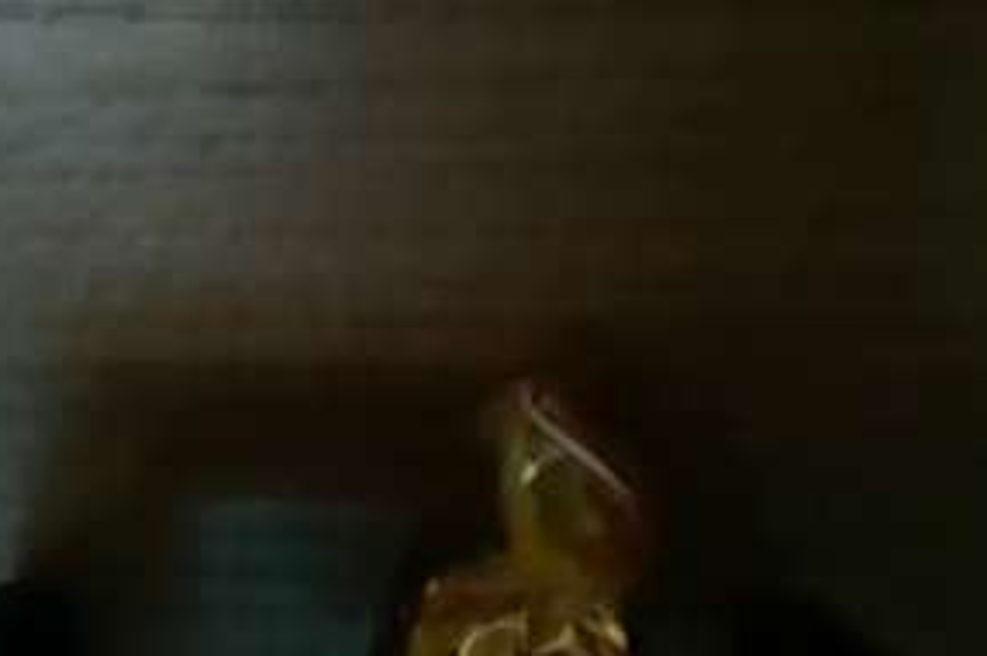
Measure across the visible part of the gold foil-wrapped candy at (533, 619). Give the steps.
Actual size ≈ 1.7 cm
Edges: (397, 609), (624, 627)
Apparent size = √((624 - 397)² + (627 - 609)²) = 228 px
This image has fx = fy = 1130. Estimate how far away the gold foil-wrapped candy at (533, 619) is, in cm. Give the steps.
Distance = focal length · actual size / apparent size = 1130 · 1.7 / 228 = 8.4 cm
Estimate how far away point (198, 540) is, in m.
0.094
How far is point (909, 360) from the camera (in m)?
0.090
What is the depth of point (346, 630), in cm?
9.7
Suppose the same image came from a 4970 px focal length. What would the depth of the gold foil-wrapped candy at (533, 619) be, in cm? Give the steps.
Distance = focal length · actual size / apparent size = 4970 · 1.7 / 228 = 37.1 cm
